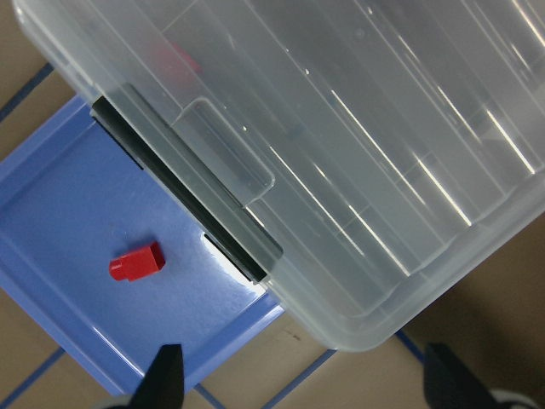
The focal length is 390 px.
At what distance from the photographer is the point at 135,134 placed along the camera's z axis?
28.5 centimetres

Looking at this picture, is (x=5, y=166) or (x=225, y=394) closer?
(x=5, y=166)

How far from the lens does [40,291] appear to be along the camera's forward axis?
18.31 inches

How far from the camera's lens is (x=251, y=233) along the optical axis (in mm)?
304

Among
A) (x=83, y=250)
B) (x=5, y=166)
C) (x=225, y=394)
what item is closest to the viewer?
(x=5, y=166)

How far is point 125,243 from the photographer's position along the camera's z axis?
1.545ft

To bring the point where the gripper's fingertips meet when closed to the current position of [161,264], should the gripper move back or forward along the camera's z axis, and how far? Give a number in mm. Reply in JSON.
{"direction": "forward", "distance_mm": 300}

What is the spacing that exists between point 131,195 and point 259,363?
26.2 centimetres

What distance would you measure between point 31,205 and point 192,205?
0.904 feet

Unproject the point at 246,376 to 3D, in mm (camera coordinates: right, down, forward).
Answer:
(-38, 220, 503)

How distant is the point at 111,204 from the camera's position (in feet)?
1.519

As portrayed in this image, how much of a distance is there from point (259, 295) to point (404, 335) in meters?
0.195

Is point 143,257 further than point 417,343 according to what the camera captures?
No

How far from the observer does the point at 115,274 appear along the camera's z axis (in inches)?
17.74

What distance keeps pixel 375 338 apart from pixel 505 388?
346 mm

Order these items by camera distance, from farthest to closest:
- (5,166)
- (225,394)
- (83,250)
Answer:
(225,394), (83,250), (5,166)

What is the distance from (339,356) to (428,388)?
389mm

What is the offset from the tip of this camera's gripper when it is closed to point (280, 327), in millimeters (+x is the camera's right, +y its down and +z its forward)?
(-6, 97, 335)

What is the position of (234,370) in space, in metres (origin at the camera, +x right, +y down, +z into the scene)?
(-0.053, 0.211, 0.500)

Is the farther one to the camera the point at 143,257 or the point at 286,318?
the point at 286,318

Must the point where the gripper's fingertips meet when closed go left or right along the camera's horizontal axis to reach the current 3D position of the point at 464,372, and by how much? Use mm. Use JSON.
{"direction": "right", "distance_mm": 46}

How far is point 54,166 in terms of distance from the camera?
1.486ft

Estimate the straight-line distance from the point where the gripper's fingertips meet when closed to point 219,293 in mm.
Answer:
340

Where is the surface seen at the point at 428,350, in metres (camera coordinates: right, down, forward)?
(0.055, 0.053, 0.142)

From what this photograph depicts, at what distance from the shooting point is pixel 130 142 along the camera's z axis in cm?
28.7

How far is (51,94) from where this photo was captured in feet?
1.448

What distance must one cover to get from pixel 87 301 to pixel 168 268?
0.349ft
